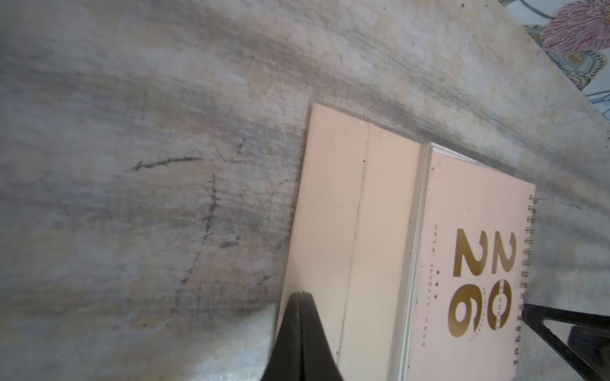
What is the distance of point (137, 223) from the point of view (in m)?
0.078

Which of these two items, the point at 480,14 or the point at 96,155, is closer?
the point at 96,155

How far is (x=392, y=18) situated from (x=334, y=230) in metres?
0.123

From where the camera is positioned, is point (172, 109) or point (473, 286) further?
point (473, 286)

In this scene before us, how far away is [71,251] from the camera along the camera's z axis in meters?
0.071

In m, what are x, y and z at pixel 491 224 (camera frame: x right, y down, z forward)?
(0.136, 0.026, 0.153)

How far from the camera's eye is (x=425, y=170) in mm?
128

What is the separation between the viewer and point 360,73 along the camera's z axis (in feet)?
0.391

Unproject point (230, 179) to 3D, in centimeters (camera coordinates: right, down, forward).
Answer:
(-3.1, -0.2, 9.2)

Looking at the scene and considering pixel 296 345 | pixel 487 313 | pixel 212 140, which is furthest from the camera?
pixel 487 313

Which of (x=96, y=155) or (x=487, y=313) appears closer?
(x=96, y=155)

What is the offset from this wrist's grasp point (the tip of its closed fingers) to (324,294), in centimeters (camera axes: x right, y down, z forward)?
(1.1, 0.1, 1.2)

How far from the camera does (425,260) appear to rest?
0.129 metres

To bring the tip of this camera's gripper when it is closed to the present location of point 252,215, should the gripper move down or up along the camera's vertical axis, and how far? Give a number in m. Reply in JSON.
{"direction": "up", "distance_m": 0.038}

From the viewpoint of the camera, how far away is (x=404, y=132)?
0.134m

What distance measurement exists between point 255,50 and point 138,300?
0.346 feet

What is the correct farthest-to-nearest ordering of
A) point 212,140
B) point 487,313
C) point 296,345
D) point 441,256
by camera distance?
point 487,313
point 441,256
point 212,140
point 296,345

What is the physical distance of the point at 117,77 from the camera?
7.5cm

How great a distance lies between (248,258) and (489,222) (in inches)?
6.54

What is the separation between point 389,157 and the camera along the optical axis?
0.402ft

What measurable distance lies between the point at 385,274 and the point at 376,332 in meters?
0.031

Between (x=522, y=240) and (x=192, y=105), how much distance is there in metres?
0.250

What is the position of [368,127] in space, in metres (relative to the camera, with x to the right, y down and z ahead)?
(0.036, -0.030, 0.117)

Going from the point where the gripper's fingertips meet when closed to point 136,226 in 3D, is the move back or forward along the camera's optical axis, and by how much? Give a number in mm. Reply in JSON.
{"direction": "back", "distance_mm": 17}

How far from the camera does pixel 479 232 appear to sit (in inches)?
5.79

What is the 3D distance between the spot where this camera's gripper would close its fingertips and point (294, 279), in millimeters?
12

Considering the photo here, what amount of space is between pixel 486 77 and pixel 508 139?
5.7 centimetres
